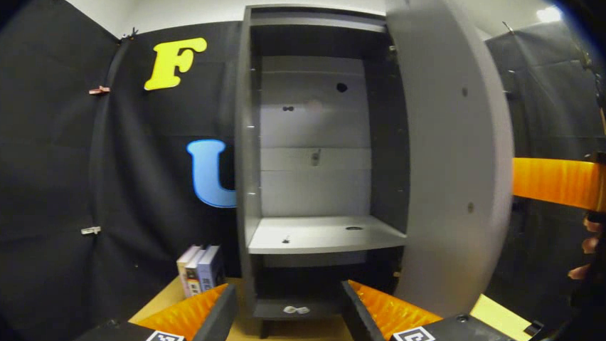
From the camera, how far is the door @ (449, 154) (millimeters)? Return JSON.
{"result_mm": 322}
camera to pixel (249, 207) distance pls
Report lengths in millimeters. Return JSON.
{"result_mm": 458}
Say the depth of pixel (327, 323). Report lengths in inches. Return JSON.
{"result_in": 20.4}
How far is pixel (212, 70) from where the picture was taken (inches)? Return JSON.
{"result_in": 34.3}
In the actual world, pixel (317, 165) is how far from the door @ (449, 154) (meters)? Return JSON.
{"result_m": 0.439}
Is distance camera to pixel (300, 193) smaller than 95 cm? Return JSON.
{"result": true}
